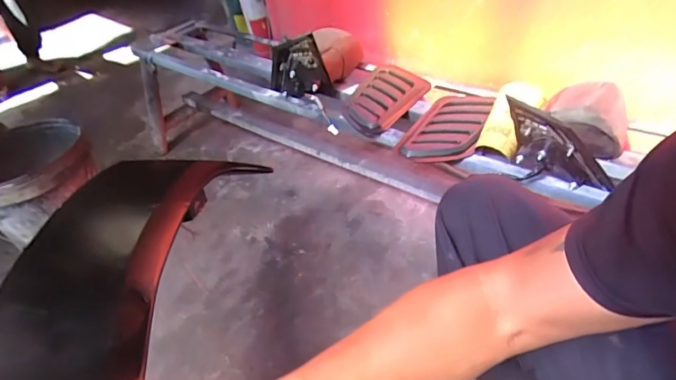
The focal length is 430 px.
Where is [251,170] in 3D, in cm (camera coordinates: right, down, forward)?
(-18.4, -4.1, 90.8)

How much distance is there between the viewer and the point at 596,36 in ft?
4.293

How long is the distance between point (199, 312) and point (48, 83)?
1672mm

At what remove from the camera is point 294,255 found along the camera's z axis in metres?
1.093

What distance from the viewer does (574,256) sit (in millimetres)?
305

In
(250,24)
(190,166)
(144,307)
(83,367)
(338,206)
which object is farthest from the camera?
(250,24)

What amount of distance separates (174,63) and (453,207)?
39.18 inches

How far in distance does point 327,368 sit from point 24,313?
0.365 metres

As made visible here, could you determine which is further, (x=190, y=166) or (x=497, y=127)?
(x=190, y=166)

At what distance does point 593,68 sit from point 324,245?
40.17 inches

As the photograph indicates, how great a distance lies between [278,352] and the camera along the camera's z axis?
88.4 centimetres

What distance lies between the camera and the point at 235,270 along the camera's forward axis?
1076 millimetres

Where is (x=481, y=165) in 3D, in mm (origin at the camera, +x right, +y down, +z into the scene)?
(259, -45, 771)

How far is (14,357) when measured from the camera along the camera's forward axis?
1.495 ft

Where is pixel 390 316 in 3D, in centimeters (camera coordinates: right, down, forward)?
(4.6, 11.1, 37.3)

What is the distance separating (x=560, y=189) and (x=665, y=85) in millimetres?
1109

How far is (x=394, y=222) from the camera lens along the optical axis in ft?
3.735

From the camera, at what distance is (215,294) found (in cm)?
104.1

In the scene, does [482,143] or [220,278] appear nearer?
[482,143]

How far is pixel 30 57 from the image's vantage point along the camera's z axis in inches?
88.13

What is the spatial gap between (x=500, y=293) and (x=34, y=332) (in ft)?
1.604

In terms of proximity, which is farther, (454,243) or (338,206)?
(338,206)

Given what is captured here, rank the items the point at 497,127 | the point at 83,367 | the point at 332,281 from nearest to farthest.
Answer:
the point at 83,367
the point at 497,127
the point at 332,281
